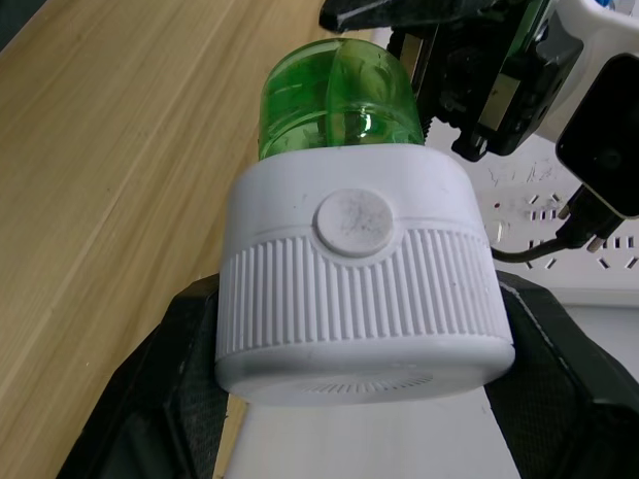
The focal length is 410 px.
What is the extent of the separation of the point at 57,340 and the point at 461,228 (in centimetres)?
26.0

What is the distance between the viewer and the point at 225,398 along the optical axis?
7.8cm

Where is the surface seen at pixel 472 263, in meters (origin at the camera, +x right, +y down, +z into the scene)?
(0.026, 0.004, 0.068)

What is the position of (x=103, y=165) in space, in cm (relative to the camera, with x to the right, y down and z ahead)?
(-14.6, -5.0, 26.9)

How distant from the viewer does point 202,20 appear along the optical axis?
1.119ft

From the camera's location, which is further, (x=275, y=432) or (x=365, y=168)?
(x=275, y=432)

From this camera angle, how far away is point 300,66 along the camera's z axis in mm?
106

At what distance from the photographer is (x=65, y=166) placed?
0.821ft

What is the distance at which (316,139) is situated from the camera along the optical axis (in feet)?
0.29

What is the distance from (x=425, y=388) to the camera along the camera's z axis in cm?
8.1

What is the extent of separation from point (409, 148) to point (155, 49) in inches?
11.79

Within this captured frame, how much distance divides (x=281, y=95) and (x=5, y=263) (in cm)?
21.0

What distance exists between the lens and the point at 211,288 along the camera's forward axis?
0.259ft

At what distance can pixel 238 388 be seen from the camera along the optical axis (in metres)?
0.07

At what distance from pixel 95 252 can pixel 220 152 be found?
137 millimetres

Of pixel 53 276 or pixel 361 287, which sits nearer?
pixel 361 287

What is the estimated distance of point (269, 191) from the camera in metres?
0.07

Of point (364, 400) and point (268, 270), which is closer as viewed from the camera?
point (268, 270)

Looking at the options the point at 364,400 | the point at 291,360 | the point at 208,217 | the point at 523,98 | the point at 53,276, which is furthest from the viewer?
the point at 208,217

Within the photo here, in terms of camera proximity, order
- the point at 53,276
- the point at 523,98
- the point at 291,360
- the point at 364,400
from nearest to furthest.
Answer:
the point at 291,360 < the point at 364,400 < the point at 523,98 < the point at 53,276

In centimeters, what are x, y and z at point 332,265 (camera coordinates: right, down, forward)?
(0.2, 0.4, 6.4)

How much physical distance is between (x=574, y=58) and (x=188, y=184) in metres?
0.27

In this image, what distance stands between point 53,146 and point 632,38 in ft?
0.96
